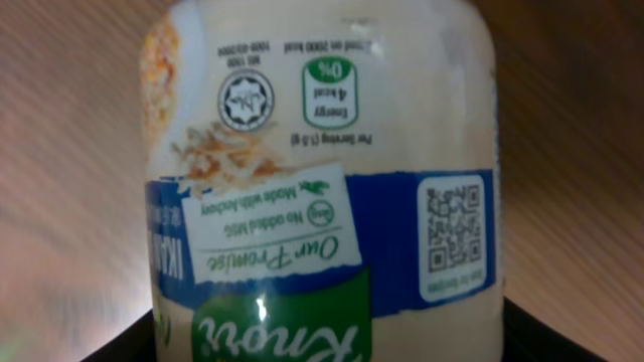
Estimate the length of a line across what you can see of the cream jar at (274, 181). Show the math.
True size ≈ 6.9 cm
Endpoints: (146, 181), (498, 181)
Size in the image = 498 − 146 = 352 px
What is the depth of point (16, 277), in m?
0.165
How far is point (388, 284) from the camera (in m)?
0.051
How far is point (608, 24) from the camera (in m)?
0.101
